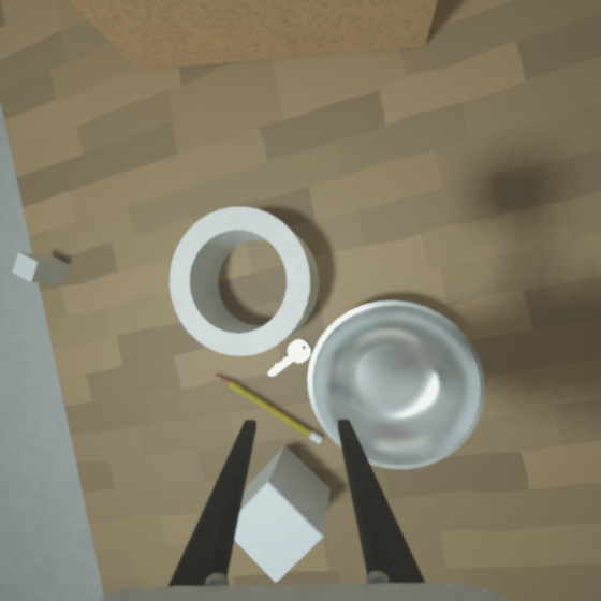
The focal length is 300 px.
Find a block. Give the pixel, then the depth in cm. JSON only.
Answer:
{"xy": [40, 268], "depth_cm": 27.9}

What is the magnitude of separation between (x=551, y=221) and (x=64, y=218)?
43.0 centimetres

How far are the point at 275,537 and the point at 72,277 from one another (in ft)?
0.983

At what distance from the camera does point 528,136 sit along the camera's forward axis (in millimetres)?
224

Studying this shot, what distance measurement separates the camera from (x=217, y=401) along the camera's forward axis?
28.0 centimetres

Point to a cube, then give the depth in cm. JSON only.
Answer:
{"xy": [282, 514], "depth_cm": 21.6}

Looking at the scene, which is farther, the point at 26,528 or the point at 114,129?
the point at 26,528

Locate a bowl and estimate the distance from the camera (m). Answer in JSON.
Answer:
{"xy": [397, 383], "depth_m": 0.245}

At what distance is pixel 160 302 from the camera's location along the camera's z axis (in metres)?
0.287

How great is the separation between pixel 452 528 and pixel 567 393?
0.140m

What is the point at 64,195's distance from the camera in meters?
0.303

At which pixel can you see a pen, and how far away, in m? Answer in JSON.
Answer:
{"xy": [272, 409], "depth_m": 0.263}

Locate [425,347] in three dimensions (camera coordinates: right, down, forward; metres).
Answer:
(0.099, 0.037, 0.238)

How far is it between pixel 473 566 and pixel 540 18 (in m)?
0.421

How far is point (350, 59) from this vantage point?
246 mm

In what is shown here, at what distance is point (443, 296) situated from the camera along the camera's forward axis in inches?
9.44

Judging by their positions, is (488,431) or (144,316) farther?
(144,316)

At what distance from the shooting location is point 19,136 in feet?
1.017

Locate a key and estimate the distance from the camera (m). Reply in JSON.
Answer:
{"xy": [294, 355], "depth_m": 0.261}

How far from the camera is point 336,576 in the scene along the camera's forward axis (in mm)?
265

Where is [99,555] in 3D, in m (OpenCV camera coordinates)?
(-0.208, 0.263, 0.312)
